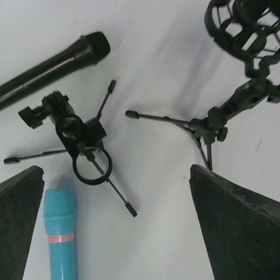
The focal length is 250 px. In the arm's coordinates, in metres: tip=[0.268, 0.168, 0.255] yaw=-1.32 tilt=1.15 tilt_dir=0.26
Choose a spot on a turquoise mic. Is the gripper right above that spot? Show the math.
Turquoise mic: pixel (60, 233)
Where the gripper would land: (118, 193)
Offset right in the image ≈ -0.076 m
Offset up in the image ≈ -0.055 m
Image right, in the arm's axes = (cos(yaw), sin(yaw)) = (cos(-1.32), sin(-1.32)) = (0.248, -0.969)
Image up, in the arm's axes = (-sin(yaw), cos(yaw)) = (0.969, 0.248)
Move = offset right × image right + offset up × image up = -0.076 × (0.248, -0.969) + (-0.055) × (0.969, 0.248) = (-0.072, 0.060) m
Goal = tip + move = (0.268, 0.168) + (-0.072, 0.060) = (0.196, 0.228) m
Distance to move = √((-0.072)² + 0.060²) = 0.094 m
Lined up (within 0.02 m)? 0.094 ≥ 0.02, so no
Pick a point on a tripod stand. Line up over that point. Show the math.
Tripod stand: pixel (71, 131)
Where the gripper would land: (118, 193)
Offset right in the image ≈ -0.032 m
Offset up in the image ≈ 0.032 m
Image right, in the arm's axes = (cos(yaw), sin(yaw)) = (cos(-1.32), sin(-1.32)) = (0.248, -0.969)
Image up, in the arm's axes = (-sin(yaw), cos(yaw)) = (0.969, 0.248)
Move = offset right × image right + offset up × image up = -0.032 × (0.248, -0.969) + 0.032 × (0.969, 0.248) = (0.023, 0.039) m
Goal = tip + move = (0.268, 0.168) + (0.023, 0.039) = (0.291, 0.207) m
Distance to move = √(0.023² + 0.039²) = 0.045 m
Lined up before the move (within 0.02 m)? 0.045 ≥ 0.02, so no
